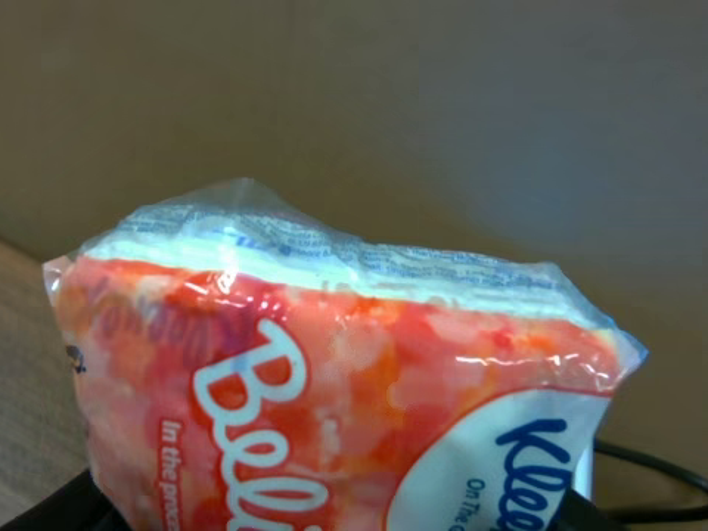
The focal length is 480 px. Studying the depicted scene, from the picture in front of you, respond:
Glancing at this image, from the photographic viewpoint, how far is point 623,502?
0.745 feet

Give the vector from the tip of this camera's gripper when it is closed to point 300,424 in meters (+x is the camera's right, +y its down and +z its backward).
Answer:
(0.001, -0.017, 0.041)

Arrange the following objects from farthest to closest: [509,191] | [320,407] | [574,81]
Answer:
[509,191]
[574,81]
[320,407]

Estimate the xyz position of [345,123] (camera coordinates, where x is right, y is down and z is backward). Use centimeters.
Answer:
(-0.3, -5.4, -18.1)

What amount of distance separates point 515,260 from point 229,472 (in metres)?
0.155

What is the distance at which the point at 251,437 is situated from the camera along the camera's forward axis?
0.178ft

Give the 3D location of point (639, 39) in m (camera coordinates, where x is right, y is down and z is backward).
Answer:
(0.082, -0.066, -0.143)

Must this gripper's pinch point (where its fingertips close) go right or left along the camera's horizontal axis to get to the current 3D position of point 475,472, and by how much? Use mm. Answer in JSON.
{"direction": "right", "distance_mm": 21}

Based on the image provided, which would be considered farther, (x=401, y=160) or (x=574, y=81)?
(x=401, y=160)

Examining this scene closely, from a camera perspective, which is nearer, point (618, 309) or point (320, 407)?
point (320, 407)

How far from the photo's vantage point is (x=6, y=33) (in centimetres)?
20.4

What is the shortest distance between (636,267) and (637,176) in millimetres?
34

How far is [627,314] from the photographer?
0.185 m

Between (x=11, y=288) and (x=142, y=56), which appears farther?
(x=11, y=288)

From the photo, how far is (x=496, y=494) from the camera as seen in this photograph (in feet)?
0.194

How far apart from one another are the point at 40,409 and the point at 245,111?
152mm

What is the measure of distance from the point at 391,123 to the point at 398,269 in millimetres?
125

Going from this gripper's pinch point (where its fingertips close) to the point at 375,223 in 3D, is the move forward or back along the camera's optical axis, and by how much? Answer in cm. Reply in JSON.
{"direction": "forward", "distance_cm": 10.3}

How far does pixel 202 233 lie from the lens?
6.0 cm

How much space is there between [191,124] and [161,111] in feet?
0.049

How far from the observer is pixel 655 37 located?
0.466ft

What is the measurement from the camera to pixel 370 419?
54 millimetres

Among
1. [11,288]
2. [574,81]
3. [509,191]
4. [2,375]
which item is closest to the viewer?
[574,81]

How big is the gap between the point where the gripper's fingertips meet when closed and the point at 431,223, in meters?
0.115

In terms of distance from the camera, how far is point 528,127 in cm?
16.3

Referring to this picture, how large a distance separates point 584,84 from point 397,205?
0.074 meters

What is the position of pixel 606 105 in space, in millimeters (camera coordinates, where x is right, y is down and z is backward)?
(79, -50, -154)
